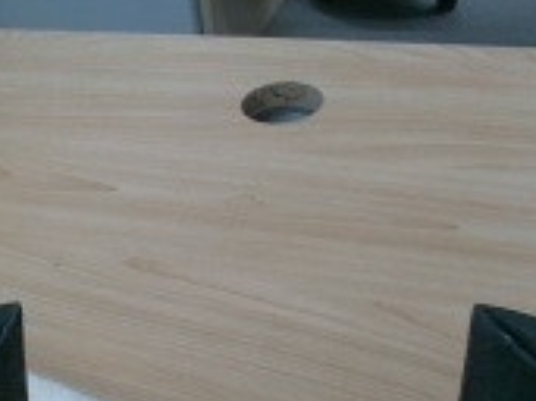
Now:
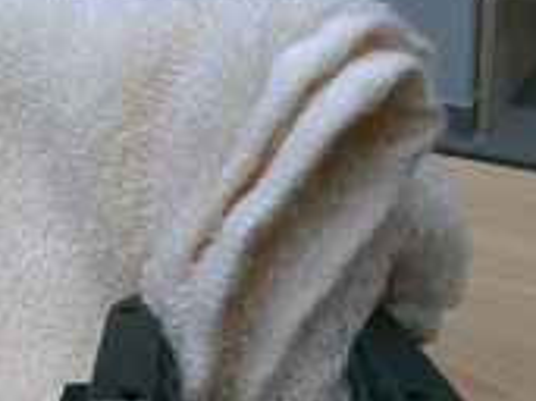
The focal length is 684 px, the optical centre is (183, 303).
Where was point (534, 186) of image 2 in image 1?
[161, 44]
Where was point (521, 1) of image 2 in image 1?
out of view
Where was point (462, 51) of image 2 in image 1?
[185, 18]
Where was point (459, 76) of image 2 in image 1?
hidden
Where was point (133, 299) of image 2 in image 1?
moved
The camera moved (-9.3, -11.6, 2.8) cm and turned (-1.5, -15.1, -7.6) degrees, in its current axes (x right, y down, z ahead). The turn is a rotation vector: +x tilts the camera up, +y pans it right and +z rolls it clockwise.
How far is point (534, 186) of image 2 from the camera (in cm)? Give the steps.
In image 1: (161, 44)
Lens distortion: small
Without the rotation = (161, 44) rotated by (1.5, 15.1, 7.6) degrees = (382, 26)
Disparity in y = 26 − 186 = -160 px
Pixels from centre = 26 − 303 = -277 px
Depth = (focal length × move down − pixels from centre × move ahead) ÷ disparity = (684 × (-11.6) − (-277) × 2.8) ÷ (-160) = (-7934.4 − (-775.6)) ÷ (-160) = -7158.8 ÷ (-160) = 44.7 cm
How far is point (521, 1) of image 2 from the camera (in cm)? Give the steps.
In image 1: out of view, so can't triangulate
Depth ≈ 139.1 cm
